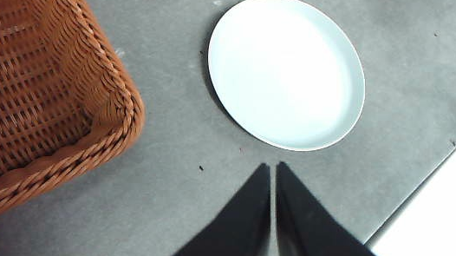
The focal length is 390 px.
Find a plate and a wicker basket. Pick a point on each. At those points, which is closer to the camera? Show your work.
Plate: pixel (287, 72), depth ≈ 44.8 cm
Wicker basket: pixel (68, 107), depth ≈ 34.3 cm
Compare the depths: 34.3 < 44.8
Closer to the camera: wicker basket
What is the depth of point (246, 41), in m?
0.445
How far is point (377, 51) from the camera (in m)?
0.520
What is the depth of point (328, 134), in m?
0.428
